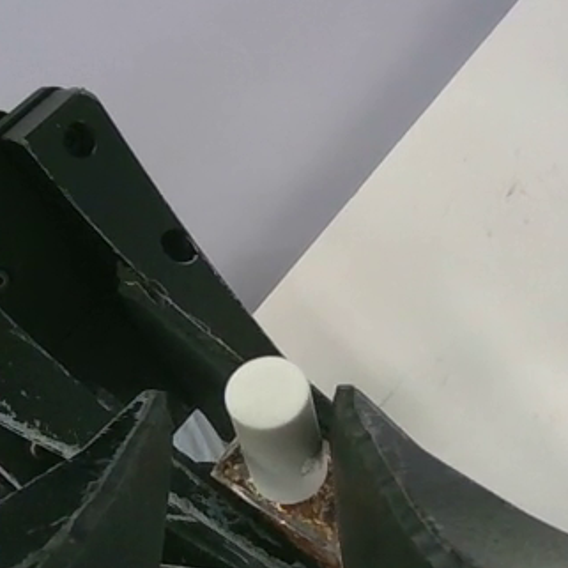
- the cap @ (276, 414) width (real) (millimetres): 15
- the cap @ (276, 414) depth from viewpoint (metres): 0.133
